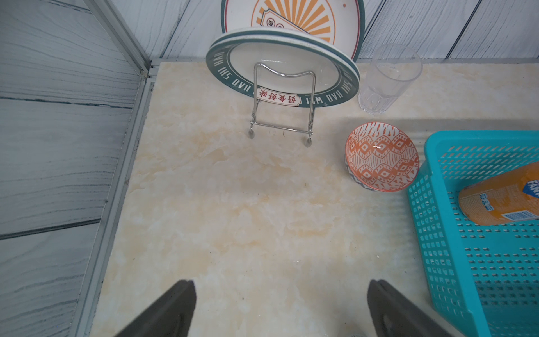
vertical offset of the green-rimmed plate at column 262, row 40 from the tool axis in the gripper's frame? up 115 millimeters
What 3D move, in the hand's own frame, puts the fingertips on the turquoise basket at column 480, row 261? right 325 millimeters, then down 157 millimeters, then forward 148 millimeters
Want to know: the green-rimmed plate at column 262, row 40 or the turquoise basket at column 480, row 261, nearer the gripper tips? the green-rimmed plate
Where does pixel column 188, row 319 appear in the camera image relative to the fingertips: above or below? below
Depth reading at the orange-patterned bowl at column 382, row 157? approx. 340 millimeters
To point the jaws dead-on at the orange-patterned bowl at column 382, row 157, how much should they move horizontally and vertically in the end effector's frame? right 193 millimeters, then down 34 millimeters
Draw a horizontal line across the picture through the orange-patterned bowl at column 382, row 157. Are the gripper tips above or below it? below
